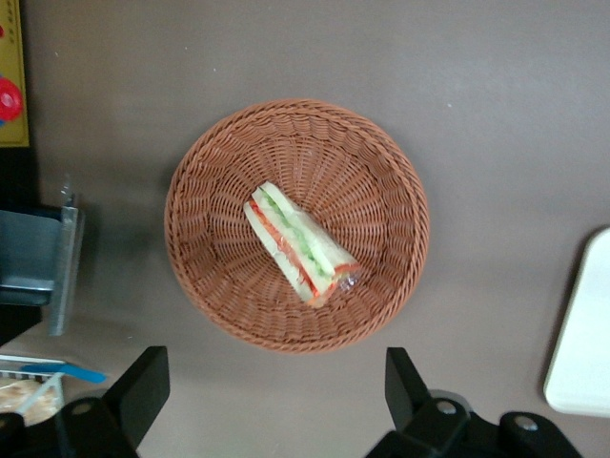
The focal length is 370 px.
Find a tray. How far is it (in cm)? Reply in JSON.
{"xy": [581, 333], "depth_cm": 47.9}
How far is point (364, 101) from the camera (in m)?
0.416
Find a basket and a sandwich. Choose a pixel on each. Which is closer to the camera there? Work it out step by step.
Basket: pixel (382, 173), depth ≈ 40.5 cm
Sandwich: pixel (299, 245), depth ≈ 36.8 cm
Depths: 36.8 < 40.5
Closer to the camera: sandwich
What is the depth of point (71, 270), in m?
0.407
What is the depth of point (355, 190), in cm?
42.9
